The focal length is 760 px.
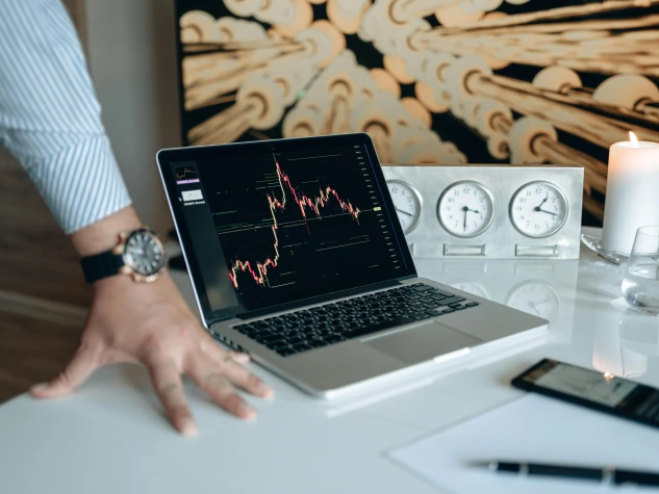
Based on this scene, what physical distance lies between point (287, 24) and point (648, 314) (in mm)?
953

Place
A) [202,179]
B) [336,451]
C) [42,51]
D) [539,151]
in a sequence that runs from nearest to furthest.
1. [336,451]
2. [42,51]
3. [202,179]
4. [539,151]

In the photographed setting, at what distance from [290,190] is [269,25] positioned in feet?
2.20

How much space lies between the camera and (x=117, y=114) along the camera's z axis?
73.9 inches

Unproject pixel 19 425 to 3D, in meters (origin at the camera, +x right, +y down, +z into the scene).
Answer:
(-0.29, 0.17, 0.71)

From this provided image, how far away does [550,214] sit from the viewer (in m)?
1.23

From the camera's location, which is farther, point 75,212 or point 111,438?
point 75,212

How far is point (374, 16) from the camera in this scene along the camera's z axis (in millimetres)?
1528

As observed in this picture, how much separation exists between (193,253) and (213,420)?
0.92 feet

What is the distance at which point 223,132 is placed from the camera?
1.66 m

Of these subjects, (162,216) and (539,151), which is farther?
(162,216)

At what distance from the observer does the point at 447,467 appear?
636 millimetres

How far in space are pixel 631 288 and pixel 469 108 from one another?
1.97 ft

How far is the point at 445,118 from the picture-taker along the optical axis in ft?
5.01

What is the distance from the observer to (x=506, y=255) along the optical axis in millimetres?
1247

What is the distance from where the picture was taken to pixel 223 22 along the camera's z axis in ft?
5.25

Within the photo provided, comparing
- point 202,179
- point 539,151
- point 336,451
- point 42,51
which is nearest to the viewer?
point 336,451

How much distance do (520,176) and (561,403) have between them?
553mm

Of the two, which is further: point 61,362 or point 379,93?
point 61,362

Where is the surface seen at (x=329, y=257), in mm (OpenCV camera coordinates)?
(0, 14, 1039)

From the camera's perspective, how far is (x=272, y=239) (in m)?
1.01

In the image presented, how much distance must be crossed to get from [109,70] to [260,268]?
3.56 feet

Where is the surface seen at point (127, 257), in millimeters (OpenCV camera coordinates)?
(-214, 11, 810)
